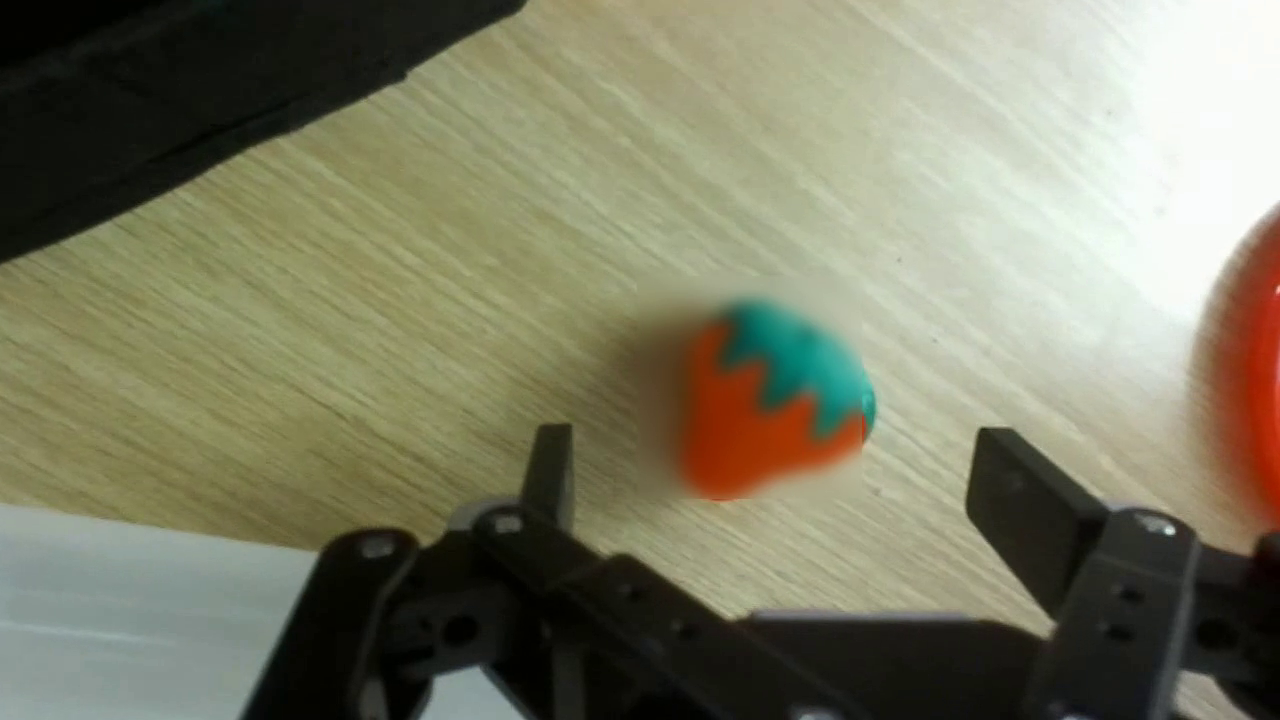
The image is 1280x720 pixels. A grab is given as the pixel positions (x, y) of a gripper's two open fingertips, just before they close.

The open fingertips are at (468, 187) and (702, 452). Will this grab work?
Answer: No

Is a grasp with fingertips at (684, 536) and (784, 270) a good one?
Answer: Yes

